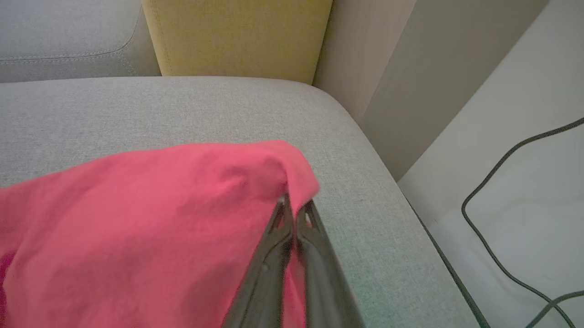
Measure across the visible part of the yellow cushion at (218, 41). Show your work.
Real span ≈ 29.9 cm
Edge pixels: (153, 41), (321, 41)
Span in the image = 321 − 153 = 168 px
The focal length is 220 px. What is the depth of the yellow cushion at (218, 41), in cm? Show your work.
Depth = focal length × real span / span in the image = 220 × 29.9 / 168 = 39.2 cm
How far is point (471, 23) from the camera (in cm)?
29.1
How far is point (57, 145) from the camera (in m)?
0.195
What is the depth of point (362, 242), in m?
0.195
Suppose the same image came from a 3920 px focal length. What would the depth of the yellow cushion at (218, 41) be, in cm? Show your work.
Depth = focal length × real span / span in the image = 3920 × 29.9 / 168 = 697.7 cm
